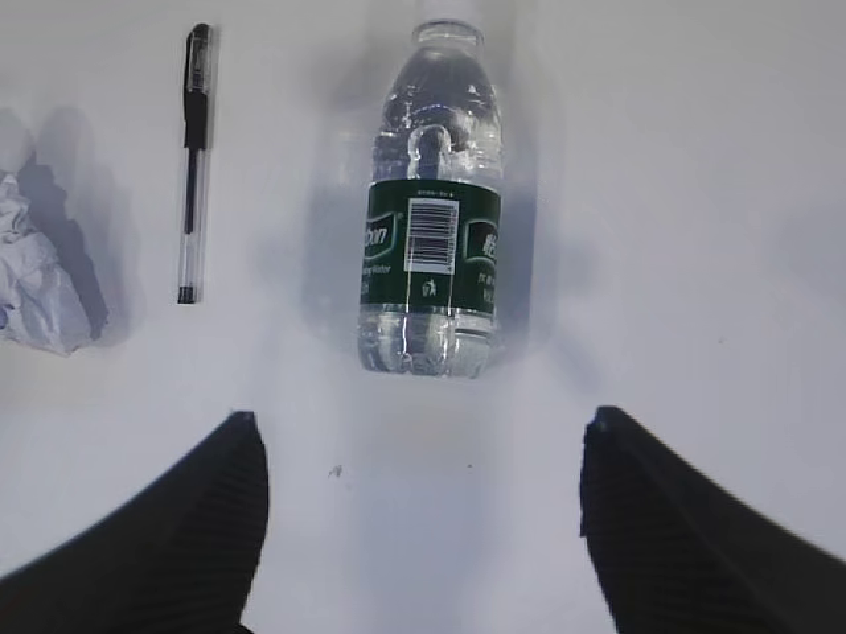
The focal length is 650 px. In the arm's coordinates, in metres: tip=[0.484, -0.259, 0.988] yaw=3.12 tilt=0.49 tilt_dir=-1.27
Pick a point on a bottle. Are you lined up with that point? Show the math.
Bottle: at (427, 317)
Where the gripper would land: (473, 363)
Offset right in the image ~ -0.017 m
Offset up in the image ~ 0.020 m
Image right, in the arm's axes = (cos(yaw), sin(yaw)) = (cos(3.12), sin(3.12)) = (-1.000, 0.022)
Image up, in the arm's axes = (-sin(yaw), cos(yaw)) = (-0.022, -1.000)
Move = offset right * image right + offset up * image up = -0.017 * (-1.000, 0.022) + 0.020 * (-0.022, -1.000) = (0.017, -0.020) m
Target = tip + move = (0.484, -0.259) + (0.017, -0.020) = (0.501, -0.279) m
Distance to move = sqrt(0.017**2 + (-0.020)**2) = 0.026 m
Lined up (within 0.02 m)? 0.026 >= 0.02, so no
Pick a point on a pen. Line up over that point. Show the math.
Pen: at (198, 52)
Where the gripper would land: (473, 363)
Offset right in the image ~ -0.149 m
Offset up in the image ~ 0.162 m
Image right, in the arm's axes = (cos(yaw), sin(yaw)) = (cos(3.12), sin(3.12)) = (-1.000, 0.022)
Image up, in the arm's axes = (-sin(yaw), cos(yaw)) = (-0.022, -1.000)
Move = offset right * image right + offset up * image up = -0.149 * (-1.000, 0.022) + 0.162 * (-0.022, -1.000) = (0.145, -0.165) m
Target = tip + move = (0.484, -0.259) + (0.145, -0.165) = (0.629, -0.424) m
Distance to move = sqrt(0.145**2 + (-0.165)**2) = 0.220 m
Already lined up (within 0.02 m)? 0.220 >= 0.02, so no
